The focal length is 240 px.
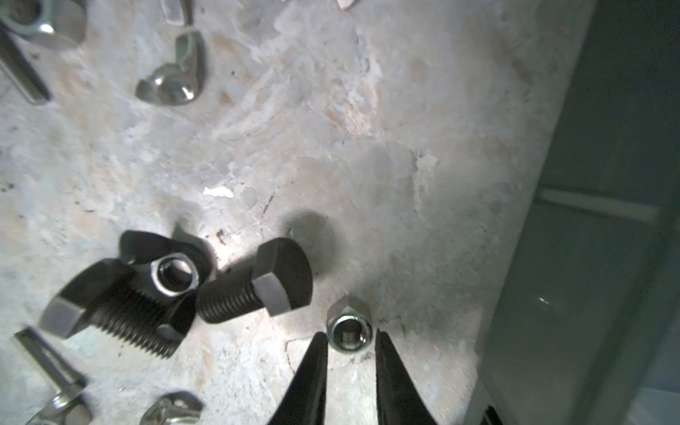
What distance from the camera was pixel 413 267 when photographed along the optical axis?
4.03 inches

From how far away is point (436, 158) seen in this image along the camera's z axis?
0.093 meters

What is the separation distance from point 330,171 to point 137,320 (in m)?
0.087

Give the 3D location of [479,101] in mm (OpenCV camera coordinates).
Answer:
(52, -38, 90)

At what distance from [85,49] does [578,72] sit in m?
0.172

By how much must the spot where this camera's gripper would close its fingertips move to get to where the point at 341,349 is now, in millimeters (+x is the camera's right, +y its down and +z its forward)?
(-1, 2, 1)

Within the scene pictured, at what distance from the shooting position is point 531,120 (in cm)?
9.1

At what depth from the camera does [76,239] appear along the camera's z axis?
95 millimetres

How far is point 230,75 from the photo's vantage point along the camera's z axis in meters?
0.086

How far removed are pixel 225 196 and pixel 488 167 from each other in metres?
0.104

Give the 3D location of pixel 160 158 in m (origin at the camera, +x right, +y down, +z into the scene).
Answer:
(-0.069, -0.018, 0.090)

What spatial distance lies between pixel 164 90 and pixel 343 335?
0.109m

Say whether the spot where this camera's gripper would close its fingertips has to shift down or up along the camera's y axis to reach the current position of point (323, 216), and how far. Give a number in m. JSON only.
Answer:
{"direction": "up", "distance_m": 0.048}

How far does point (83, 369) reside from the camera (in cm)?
10.6

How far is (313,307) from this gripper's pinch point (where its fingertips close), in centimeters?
2.0

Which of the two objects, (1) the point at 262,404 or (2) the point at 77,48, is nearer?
(2) the point at 77,48

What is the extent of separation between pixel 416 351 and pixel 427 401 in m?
0.027

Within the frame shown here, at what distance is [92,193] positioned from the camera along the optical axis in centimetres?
9.2

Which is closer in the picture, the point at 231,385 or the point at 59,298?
the point at 59,298

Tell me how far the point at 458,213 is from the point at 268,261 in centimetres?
7.6

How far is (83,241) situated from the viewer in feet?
0.312

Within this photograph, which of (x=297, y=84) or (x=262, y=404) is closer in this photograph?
(x=297, y=84)

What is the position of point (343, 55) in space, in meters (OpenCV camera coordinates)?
(0.000, -0.052, 0.086)

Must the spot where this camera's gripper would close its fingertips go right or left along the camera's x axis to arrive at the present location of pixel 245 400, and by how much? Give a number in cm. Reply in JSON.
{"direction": "left", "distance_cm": 4.6}

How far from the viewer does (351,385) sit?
0.370 feet
